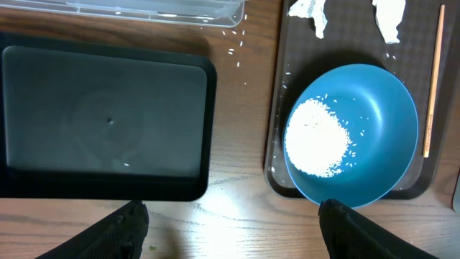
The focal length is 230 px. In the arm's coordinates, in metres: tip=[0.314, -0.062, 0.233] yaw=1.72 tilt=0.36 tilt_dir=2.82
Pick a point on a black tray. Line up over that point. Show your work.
Black tray: at (108, 107)
Spot straight below the gripper: (202, 131)
Error right in the image ≈ -0.122 m
Error up in the image ≈ 0.032 m
Image right, in the arm's axes = (cos(yaw), sin(yaw)) = (cos(1.72), sin(1.72)) = (-0.149, 0.989)
Image up, in the arm's axes = (-sin(yaw), cos(yaw)) = (-0.989, -0.149)
Move = error right × image right + error up × image up = -0.122 × (-0.149, 0.989) + 0.032 × (-0.989, -0.149) = (-0.013, -0.125) m
New position = tip + move = (0.314, -0.062) + (-0.013, -0.125) = (0.301, -0.187) m
Length of the move = √((-0.013)² + (-0.125)²) = 0.126 m
Lined up to begin with (within 0.02 m)? 0.126 ≥ 0.02, so no
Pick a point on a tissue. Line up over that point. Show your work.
Tissue: at (309, 11)
Spot straight below the gripper: (202, 131)
Error right in the image ≈ 0.147 m
Error up in the image ≈ 0.166 m
Image right, in the arm's axes = (cos(yaw), sin(yaw)) = (cos(1.72), sin(1.72)) = (-0.149, 0.989)
Image up, in the arm's axes = (-sin(yaw), cos(yaw)) = (-0.989, -0.149)
Move = error right × image right + error up × image up = 0.147 × (-0.149, 0.989) + 0.166 × (-0.989, -0.149) = (-0.186, 0.121) m
New position = tip + move = (0.314, -0.062) + (-0.186, 0.121) = (0.128, 0.059) m
Length of the move = √((-0.186)² + 0.121²) = 0.222 m
Lined up to begin with (within 0.02 m)? 0.222 ≥ 0.02, so no
